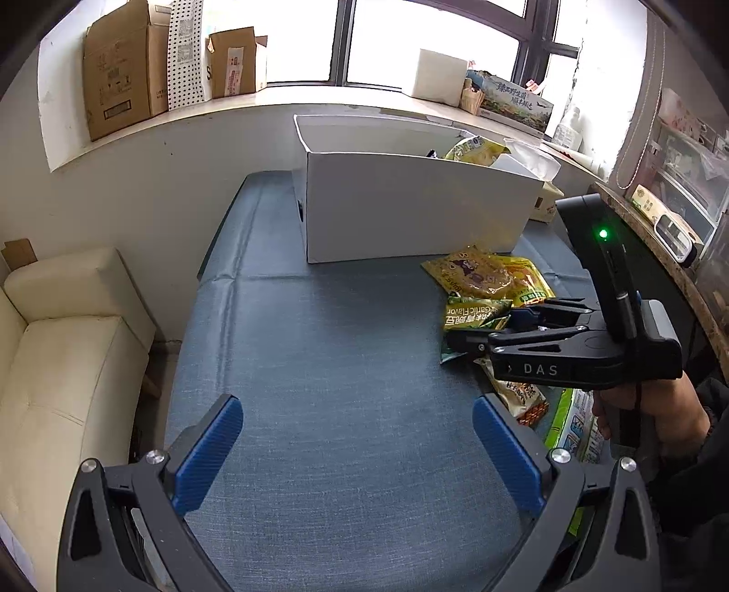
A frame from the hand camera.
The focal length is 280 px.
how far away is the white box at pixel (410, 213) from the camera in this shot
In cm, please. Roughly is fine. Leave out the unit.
27
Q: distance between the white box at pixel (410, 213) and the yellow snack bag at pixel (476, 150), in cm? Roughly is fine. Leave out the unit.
15
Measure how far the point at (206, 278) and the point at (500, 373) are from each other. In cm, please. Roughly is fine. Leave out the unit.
28
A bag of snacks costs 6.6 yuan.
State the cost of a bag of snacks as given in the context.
6.6 yuan
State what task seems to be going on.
Someone appears to be using handheld grippers to pick up snack packets and move them to or from a box.
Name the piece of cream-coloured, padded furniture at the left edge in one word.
Sofa
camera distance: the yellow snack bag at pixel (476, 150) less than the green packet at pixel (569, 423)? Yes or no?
No
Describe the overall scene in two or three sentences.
A table with a blue-grey covering stands in a room beneath a wide window, with a large white box at its far end and colourful snack packets along its right side. A hand on the right holds a black gripper device, and two more gripper fingers with blue pads reach in from the bottom of the view. A cream seat is on the left, and boxes and other items line the windowsill.
